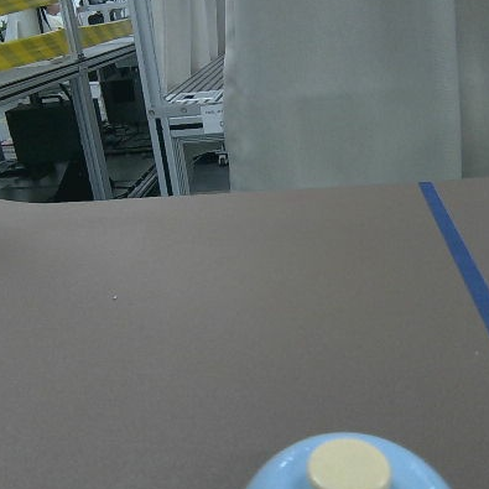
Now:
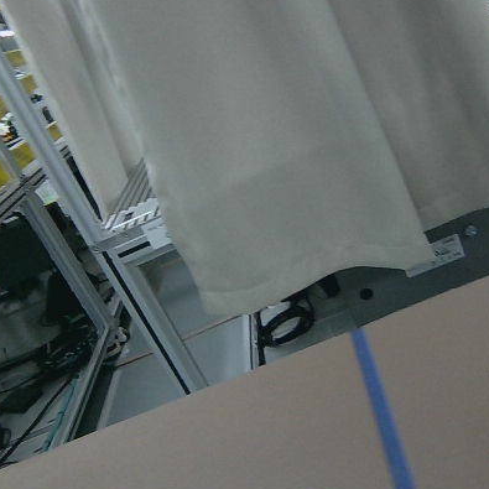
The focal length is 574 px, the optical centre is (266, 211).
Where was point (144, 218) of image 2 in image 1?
[204, 101]
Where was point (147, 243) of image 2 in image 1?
[201, 124]
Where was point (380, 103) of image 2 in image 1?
[464, 65]
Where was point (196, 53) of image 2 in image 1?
out of view
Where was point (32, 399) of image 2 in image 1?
hidden
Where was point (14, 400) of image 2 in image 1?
hidden
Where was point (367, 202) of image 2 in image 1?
[417, 155]
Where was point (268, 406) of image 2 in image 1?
[322, 216]
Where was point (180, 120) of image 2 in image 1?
[274, 16]
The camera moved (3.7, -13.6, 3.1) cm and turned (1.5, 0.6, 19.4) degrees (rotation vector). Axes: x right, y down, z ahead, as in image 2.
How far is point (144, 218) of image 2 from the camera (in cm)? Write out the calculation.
Same point in image 1: (204, 101)
Lens distortion: small
With the camera's turn undone = (204, 101) rotated by (-1.5, -0.6, -19.4) degrees = (168, 144)
Parallax in y = 144 - 218 = -74 px
Pixels from centre = 144 - 211 = -67 px
Depth = (focal length * move down - pixels from centre * move ahead) / parallax = (574 * (-13.6) - (-67) * 3.1) / (-74) = (-7806.4 - (-207.7)) / (-74) = -7598.7 / (-74) = 102.7 cm
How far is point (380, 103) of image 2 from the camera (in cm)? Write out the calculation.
Same point in image 1: (464, 65)
Lens distortion: small
With the camera's turn undone = (464, 65) rotated by (-1.5, -0.6, -19.4) degrees = (399, 25)
Parallax in y = 25 - 103 = -78 px
Pixels from centre = 25 - 211 = -186 px
Depth = (focal length * move down - pixels from centre * move ahead) / parallax = (574 * (-13.6) - (-186) * 3.1) / (-78) = (-7806.4 - (-576.6)) / (-78) = -7229.8 / (-78) = 92.7 cm
